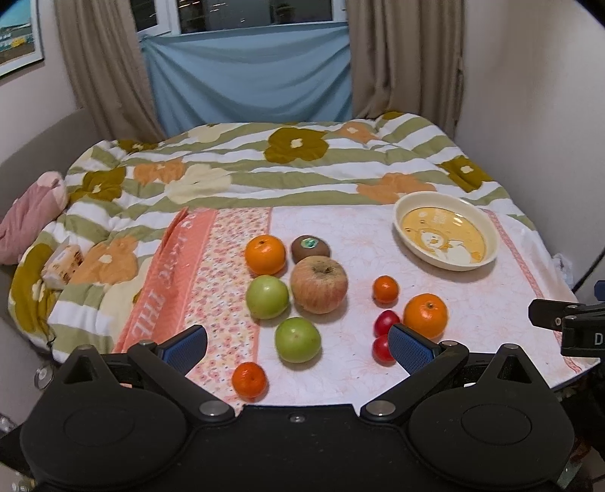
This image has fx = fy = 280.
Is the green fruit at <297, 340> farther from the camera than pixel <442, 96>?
No.
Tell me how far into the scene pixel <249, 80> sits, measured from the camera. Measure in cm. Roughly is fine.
About 133 cm.
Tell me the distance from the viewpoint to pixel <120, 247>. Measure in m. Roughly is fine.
About 0.78 m.
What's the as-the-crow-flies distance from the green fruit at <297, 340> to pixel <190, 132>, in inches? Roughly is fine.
About 54 in.
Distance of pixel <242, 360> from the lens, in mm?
About 323 mm.
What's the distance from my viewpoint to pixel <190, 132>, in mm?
About 1296 mm.
